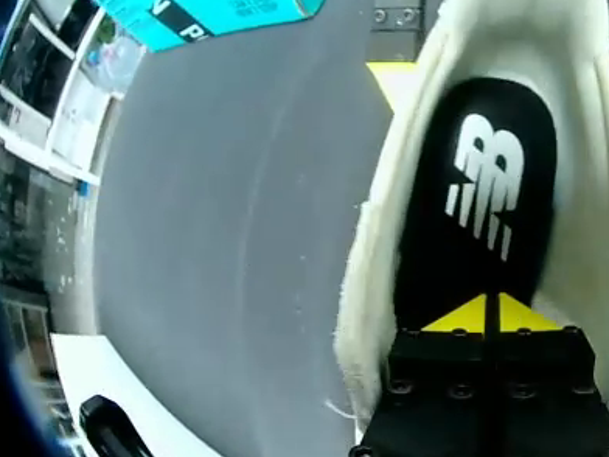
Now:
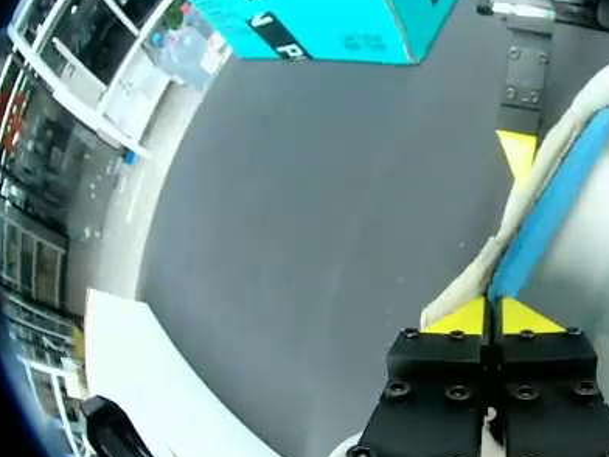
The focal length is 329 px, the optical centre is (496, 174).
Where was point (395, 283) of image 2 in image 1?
[301, 263]
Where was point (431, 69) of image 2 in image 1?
[324, 20]
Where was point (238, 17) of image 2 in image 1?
[141, 9]
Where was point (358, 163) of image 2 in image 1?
[255, 135]
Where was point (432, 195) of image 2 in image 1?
[329, 155]
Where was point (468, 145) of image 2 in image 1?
[365, 93]
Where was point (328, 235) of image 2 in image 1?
[233, 219]
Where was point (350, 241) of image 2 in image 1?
[253, 222]
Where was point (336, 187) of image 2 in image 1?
[236, 165]
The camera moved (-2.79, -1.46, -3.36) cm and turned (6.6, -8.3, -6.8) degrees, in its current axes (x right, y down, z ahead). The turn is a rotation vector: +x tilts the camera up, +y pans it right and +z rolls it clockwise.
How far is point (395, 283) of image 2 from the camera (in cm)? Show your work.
Same point in image 1: (301, 263)
Lens distortion: too large to triangulate
Depth ≈ 20.3 cm
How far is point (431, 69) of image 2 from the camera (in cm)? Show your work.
Same point in image 1: (324, 20)
Lens distortion: too large to triangulate
Depth ≈ 27.0 cm
